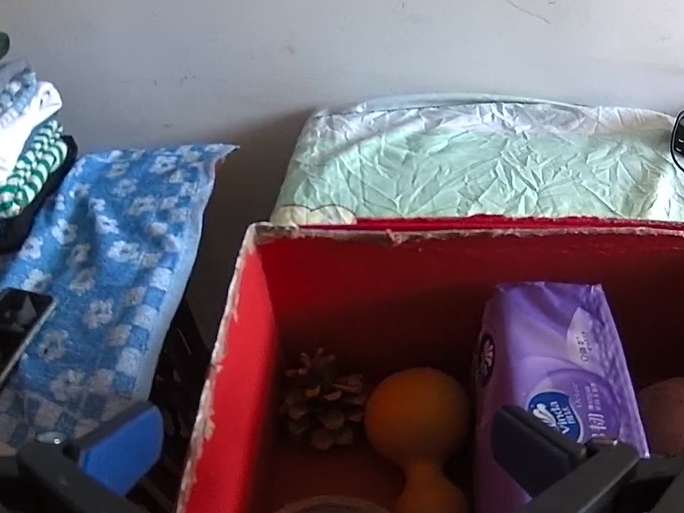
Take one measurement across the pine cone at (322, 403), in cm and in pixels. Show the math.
True span ≈ 5.3 cm
Edge pixels: (313, 449), (332, 354)
Span in pixels = sqrt((332 - 313)^2 + (449 - 354)^2) = 97 px
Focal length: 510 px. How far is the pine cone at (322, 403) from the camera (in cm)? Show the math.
Distance = focal length * true span / span in pixels = 510 * 5.3 / 97 = 27.9 cm
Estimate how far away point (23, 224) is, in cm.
48.3
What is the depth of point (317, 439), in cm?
26.7
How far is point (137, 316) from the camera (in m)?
0.393
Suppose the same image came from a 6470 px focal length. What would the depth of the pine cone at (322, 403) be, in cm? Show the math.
Distance = focal length * true span / span in pixels = 6470 * 5.3 / 97 = 353.5 cm
